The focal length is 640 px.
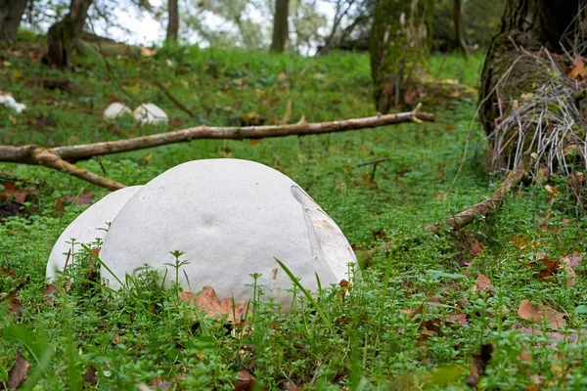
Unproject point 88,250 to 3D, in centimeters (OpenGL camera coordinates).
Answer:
(-85, -23, -267)

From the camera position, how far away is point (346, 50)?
62.7 ft

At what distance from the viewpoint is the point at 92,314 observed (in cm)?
219

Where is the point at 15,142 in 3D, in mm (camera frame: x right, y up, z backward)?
(-3288, 630, -7594)

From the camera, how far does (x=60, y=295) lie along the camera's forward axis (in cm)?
245

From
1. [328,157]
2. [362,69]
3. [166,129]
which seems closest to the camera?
[328,157]

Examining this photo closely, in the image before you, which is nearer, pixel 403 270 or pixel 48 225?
pixel 403 270

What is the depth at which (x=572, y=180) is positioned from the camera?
4.02 metres

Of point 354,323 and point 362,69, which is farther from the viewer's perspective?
point 362,69

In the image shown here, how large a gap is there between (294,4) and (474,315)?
3567 centimetres

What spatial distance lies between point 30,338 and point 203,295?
660mm

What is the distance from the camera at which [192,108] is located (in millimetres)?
10305

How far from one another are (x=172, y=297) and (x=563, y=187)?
9.38 feet

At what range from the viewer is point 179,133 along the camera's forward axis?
5477 mm

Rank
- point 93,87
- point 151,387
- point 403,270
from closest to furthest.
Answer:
point 151,387 < point 403,270 < point 93,87

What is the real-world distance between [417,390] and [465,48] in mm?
13103

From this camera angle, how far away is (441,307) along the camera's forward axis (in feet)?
7.65

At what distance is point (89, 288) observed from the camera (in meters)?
2.73

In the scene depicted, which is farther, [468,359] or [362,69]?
[362,69]

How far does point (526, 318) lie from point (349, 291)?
2.10ft

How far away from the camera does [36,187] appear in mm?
5609

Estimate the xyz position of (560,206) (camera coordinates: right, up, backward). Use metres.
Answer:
(1.67, -0.07, -4.04)

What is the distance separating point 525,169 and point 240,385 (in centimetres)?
316
